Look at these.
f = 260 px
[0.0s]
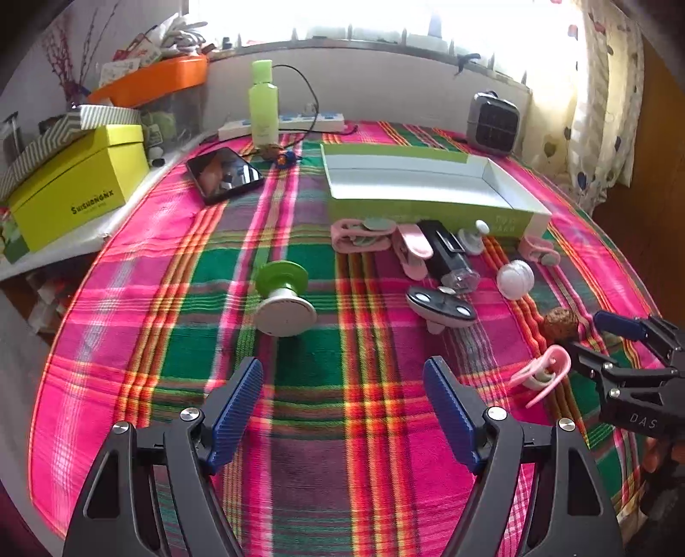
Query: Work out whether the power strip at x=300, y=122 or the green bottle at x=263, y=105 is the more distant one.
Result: The power strip.
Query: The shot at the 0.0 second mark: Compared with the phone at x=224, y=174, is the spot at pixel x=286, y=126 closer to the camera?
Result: No.
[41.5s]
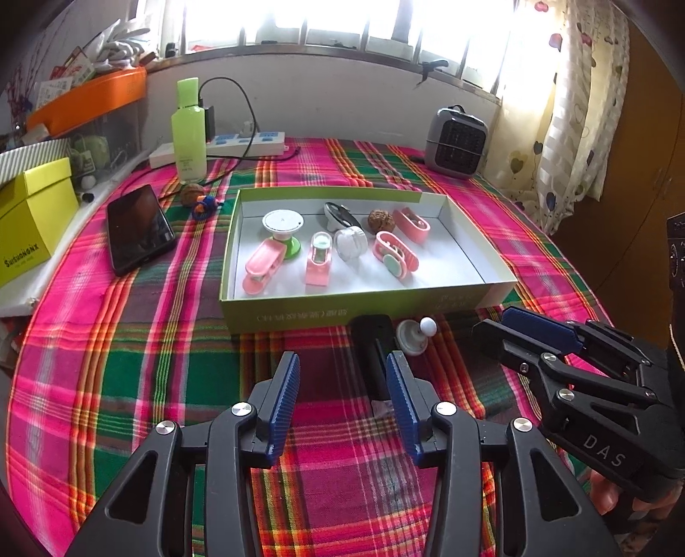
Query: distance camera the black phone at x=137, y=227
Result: Around 21.6 centimeters.
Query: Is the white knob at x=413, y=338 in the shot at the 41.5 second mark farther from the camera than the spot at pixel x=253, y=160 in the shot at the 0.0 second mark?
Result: No.
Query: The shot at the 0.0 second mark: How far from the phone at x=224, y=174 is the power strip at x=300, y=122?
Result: Around 23.6 centimeters.
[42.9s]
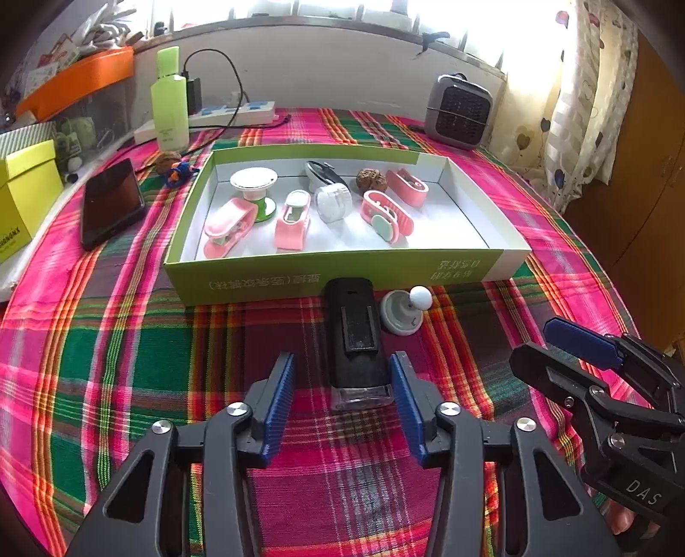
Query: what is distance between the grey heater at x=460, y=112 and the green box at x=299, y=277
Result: Around 42.8 centimeters.
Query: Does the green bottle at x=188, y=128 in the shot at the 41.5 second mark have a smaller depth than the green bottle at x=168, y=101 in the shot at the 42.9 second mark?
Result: No.
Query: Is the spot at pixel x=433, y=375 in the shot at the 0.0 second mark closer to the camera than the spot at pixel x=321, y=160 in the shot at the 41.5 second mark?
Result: Yes.
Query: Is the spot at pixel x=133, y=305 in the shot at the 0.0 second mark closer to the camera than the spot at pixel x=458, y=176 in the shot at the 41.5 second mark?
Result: Yes.
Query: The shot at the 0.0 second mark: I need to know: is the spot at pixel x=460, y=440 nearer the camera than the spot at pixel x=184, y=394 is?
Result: Yes.
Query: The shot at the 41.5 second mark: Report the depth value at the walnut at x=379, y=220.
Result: Around 25.0 centimeters.
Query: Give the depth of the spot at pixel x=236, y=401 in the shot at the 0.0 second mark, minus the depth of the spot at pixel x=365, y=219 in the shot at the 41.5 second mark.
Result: -20.0 centimeters.
